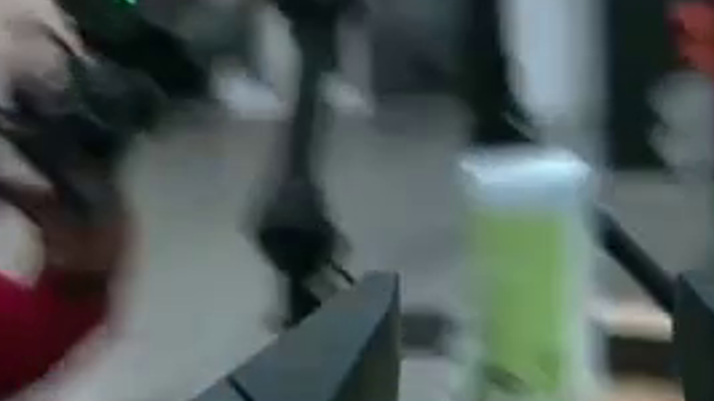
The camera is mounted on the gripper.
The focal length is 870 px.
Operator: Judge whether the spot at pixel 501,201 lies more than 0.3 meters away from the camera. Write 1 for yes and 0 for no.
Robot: 1
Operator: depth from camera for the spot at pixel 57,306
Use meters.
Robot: 0.734 meters
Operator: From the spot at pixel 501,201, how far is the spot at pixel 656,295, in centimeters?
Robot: 18.1 centimeters
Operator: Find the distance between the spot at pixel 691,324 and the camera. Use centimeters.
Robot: 9.4 centimeters
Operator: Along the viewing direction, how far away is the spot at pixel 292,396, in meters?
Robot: 0.073 meters
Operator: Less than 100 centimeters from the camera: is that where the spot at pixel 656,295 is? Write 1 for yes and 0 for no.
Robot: 1
